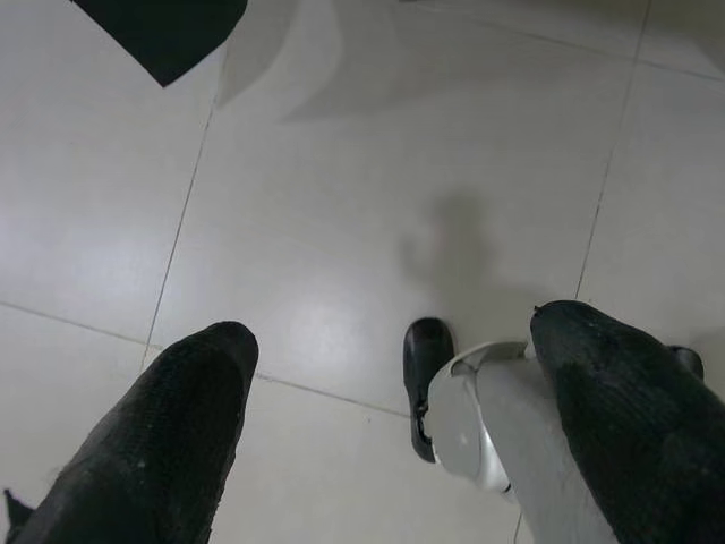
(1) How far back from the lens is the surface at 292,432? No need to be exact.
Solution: 25 inches.
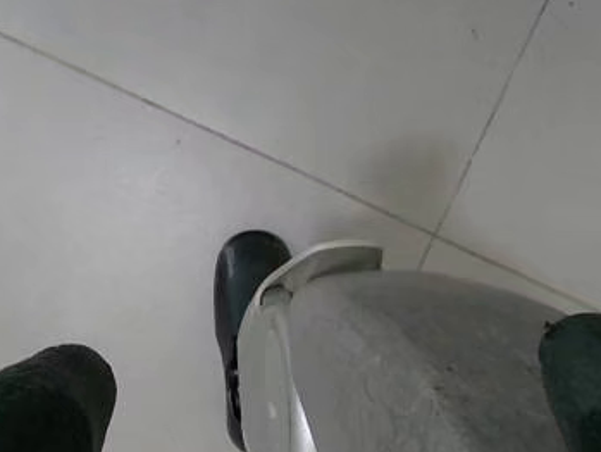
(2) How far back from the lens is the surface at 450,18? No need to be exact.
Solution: 23 inches.
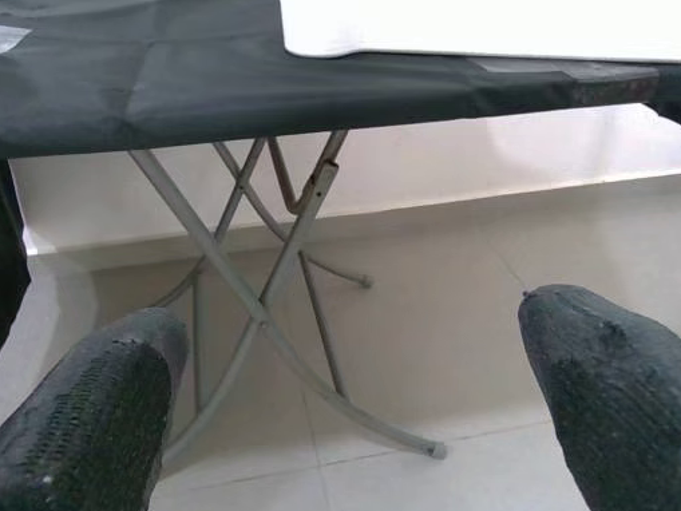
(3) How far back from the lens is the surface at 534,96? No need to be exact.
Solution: 15 inches.
